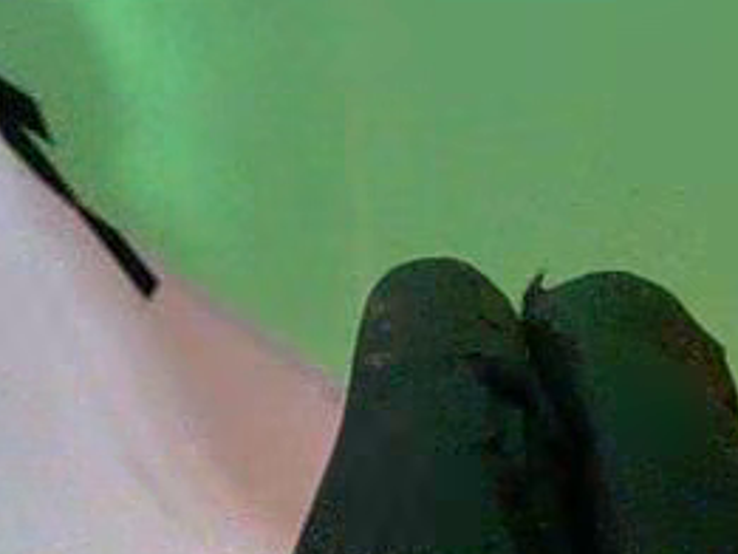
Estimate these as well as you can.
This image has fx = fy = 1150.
* **the surface at (171, 43) depth estimate:** 29 centimetres
* **line length the surface at (134, 397) to the surface at (699, 510):** 39 centimetres
* **camera-to-surface at (52, 414) distance:** 51 centimetres
* **the surface at (499, 473) camera distance:** 7 centimetres
* **farther from lens, the surface at (196, 89) or the surface at (134, 397):** the surface at (134, 397)
* **distance camera to the surface at (572, 527):** 7 centimetres
* **the surface at (699, 510) depth (from camera):** 6 centimetres
* **the surface at (171, 43)–the surface at (499, 473) distance:** 24 centimetres
